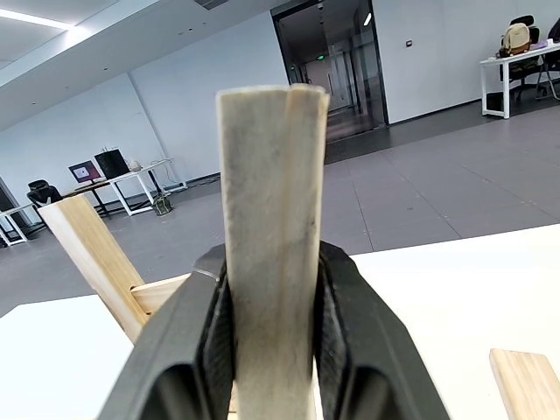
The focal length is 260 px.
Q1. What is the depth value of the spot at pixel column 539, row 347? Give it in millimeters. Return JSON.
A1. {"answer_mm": 224}

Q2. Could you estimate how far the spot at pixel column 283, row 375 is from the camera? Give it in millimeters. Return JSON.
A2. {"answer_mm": 77}

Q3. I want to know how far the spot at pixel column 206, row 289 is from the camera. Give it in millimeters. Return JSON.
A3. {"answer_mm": 67}

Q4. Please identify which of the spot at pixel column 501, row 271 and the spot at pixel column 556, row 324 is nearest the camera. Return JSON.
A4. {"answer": "spot at pixel column 556, row 324"}

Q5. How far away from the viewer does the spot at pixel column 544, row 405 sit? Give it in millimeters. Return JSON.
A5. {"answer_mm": 174}

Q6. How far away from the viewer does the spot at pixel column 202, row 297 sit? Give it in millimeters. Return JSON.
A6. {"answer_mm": 65}

